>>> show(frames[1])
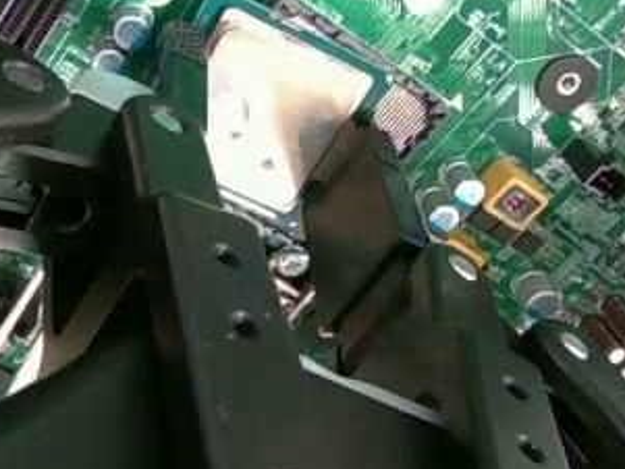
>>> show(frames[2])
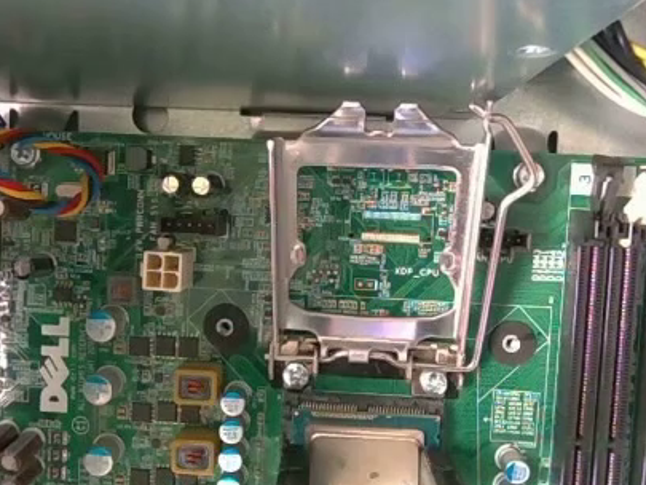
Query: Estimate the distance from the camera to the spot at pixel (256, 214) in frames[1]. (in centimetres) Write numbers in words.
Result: sixteen centimetres
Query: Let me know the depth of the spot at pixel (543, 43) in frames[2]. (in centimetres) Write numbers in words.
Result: nine centimetres
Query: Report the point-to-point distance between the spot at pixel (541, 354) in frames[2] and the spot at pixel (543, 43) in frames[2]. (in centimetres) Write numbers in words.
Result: ten centimetres
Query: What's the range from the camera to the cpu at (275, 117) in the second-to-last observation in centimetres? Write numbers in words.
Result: fifteen centimetres
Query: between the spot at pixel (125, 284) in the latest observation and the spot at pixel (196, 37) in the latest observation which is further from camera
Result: the spot at pixel (125, 284) in the latest observation
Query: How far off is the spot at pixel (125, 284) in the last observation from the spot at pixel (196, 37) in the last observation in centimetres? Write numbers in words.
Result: nine centimetres
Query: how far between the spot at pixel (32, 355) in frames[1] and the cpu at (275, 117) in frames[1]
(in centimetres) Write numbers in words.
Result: eight centimetres
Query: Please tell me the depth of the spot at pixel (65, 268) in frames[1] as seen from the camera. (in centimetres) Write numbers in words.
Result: eleven centimetres
